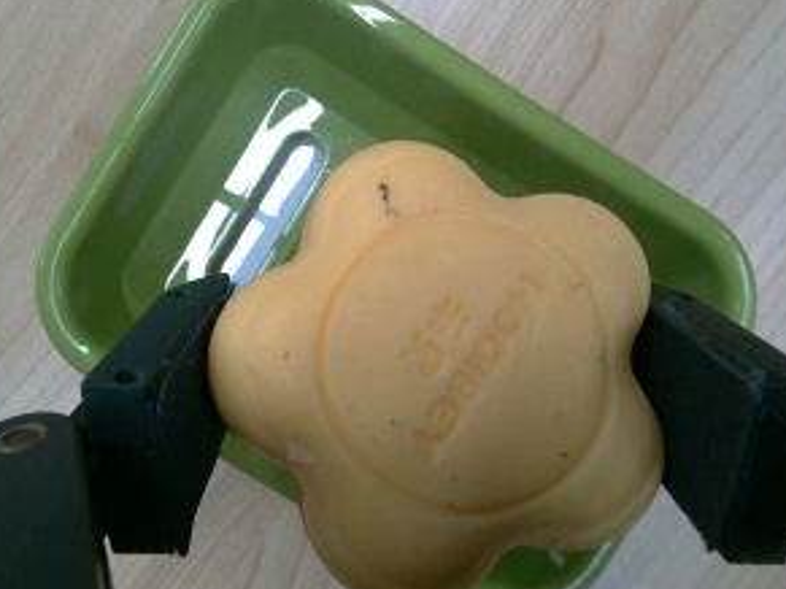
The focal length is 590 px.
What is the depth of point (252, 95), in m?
0.131
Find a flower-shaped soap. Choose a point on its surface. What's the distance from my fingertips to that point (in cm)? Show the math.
Where the fingertips would meet: at (414, 318), depth ≈ 11.2 cm
Flower-shaped soap: at (422, 379), depth ≈ 6.7 cm
Forward = object depth - fingertip depth = 6.7 - 11.2 = -4.5 cm
Right of the fingertips ≈ -0.3 cm
Down from the fingertips ≈ 0.6 cm
Straight-line distance = √(forward² + right² + down²) = √((-4.5)² + (-0.3)² + 0.6²) = 4.5 cm
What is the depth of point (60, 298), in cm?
11.2
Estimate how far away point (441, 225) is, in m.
0.069
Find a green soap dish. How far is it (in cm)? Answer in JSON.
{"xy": [295, 77], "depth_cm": 13.1}
